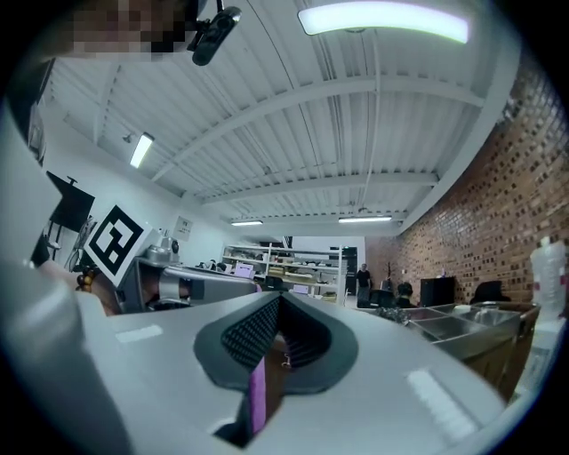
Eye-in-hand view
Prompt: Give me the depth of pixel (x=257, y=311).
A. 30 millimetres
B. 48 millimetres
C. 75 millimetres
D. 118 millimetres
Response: C. 75 millimetres

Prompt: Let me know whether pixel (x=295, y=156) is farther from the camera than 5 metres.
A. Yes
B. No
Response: B. No

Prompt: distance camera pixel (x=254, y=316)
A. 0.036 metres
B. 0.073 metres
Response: B. 0.073 metres

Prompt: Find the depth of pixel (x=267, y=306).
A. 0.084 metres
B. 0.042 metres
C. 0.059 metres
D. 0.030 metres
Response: A. 0.084 metres

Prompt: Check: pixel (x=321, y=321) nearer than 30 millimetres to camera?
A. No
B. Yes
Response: A. No

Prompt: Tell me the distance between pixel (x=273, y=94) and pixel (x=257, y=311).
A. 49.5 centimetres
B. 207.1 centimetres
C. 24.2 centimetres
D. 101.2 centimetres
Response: B. 207.1 centimetres

